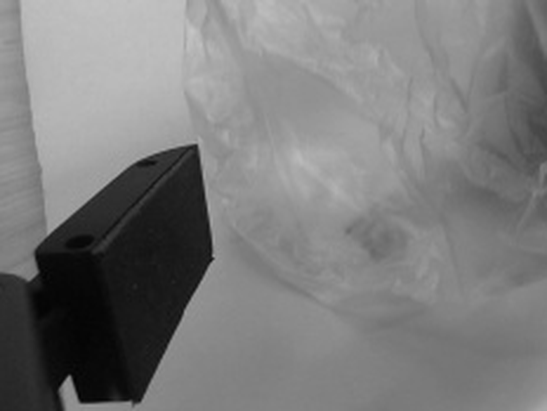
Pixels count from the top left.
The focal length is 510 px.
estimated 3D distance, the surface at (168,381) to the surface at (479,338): 10.7 centimeters
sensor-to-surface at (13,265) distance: 22.9 centimeters
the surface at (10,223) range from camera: 24.5 centimeters
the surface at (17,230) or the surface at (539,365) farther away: the surface at (17,230)
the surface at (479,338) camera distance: 17.3 centimeters
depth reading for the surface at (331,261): 19.0 centimeters
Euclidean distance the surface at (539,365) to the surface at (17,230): 21.8 centimeters
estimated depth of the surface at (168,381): 17.8 centimeters
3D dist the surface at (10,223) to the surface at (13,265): 2.4 centimeters
